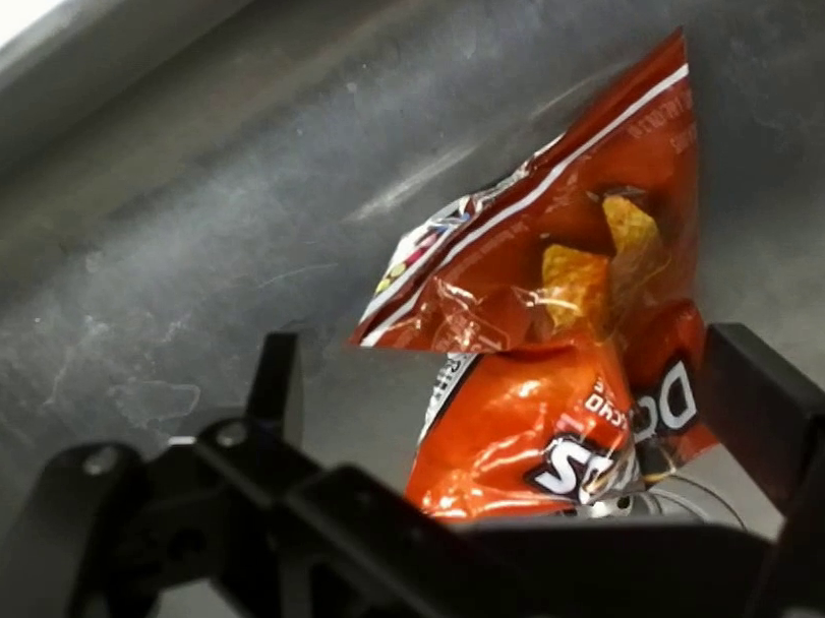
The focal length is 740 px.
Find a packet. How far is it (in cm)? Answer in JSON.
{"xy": [537, 284], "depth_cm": 19.7}
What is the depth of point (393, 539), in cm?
8.4
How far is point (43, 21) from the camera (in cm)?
12.9
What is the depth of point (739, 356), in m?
0.142
